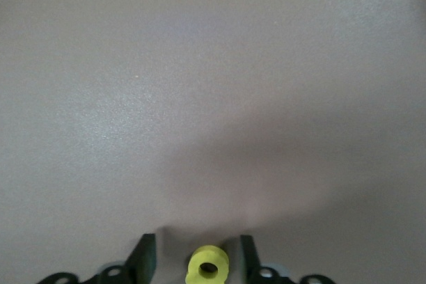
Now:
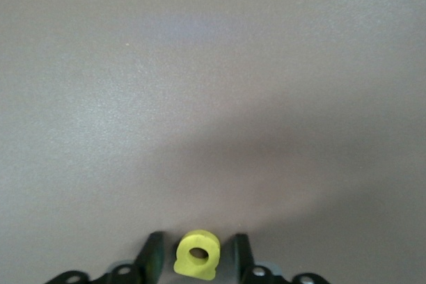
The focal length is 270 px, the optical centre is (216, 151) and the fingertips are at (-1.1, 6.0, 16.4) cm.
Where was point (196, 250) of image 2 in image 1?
[206, 265]
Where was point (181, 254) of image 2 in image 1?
[192, 268]
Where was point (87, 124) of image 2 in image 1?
[91, 127]
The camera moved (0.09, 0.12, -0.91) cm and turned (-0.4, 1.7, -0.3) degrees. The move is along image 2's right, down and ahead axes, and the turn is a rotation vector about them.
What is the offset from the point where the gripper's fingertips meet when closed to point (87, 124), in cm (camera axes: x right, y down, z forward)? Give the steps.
In image 1: (91, 127)
Lens distortion: small
With the camera's turn undone = (91, 127) rotated by (0.4, -1.7, 0.3) degrees = (81, 124)
Parallax in x = 81 - 87 = -6 px, too small to triangulate
Estimated depth ≈ 15.3 cm
Right of the camera = (x - centre x) × depth / focal length = (87 - 216) × 15.3 / 270 = -7.3 cm
Down from the camera = (y - centre y) × depth / focal length = (124 - 151) × 15.3 / 270 = -1.5 cm
From the fingertips = (right, down, depth) - fingertips = (-7.3, -1.5, 15.3) - (-1.1, 6.0, 16.4) = (-6.2, -7.5, -1.1) cm
Between the fingers? no
